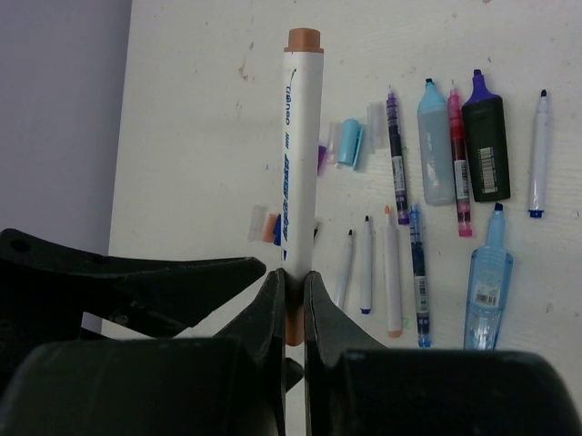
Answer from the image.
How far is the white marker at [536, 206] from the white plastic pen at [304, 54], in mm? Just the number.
215
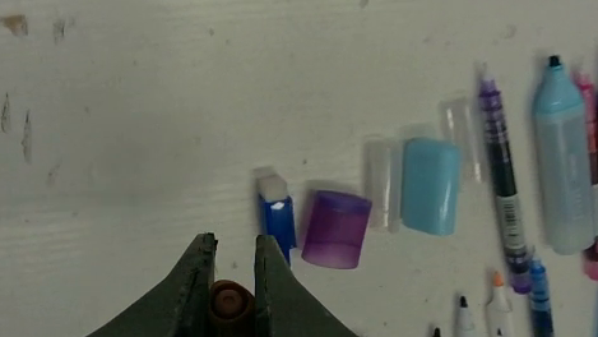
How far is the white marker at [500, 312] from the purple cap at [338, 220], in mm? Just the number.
113
